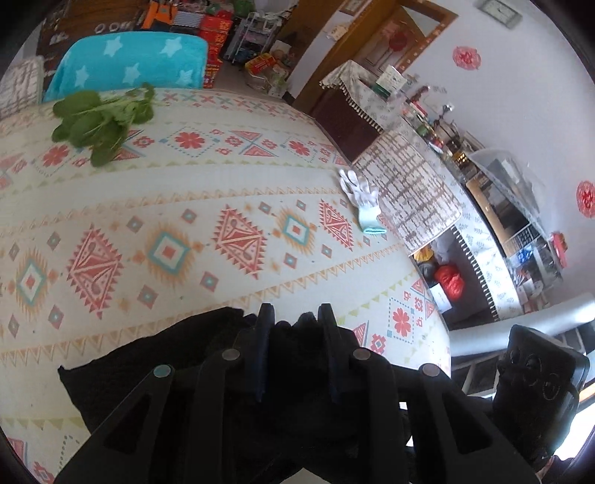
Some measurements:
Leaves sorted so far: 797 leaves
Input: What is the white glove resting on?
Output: The patterned tablecloth
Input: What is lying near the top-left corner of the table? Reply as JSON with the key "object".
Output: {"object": "bunch of green leaves"}
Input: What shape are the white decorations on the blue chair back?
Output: Stars
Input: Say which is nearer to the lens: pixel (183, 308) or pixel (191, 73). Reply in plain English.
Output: From the camera's viewpoint, the closer of pixel (183, 308) and pixel (191, 73) is pixel (183, 308).
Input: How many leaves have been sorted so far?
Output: 797 leaves
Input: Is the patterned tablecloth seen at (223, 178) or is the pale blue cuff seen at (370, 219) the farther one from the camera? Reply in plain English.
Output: Of the two, the patterned tablecloth seen at (223, 178) and the pale blue cuff seen at (370, 219), the farther is the pale blue cuff.
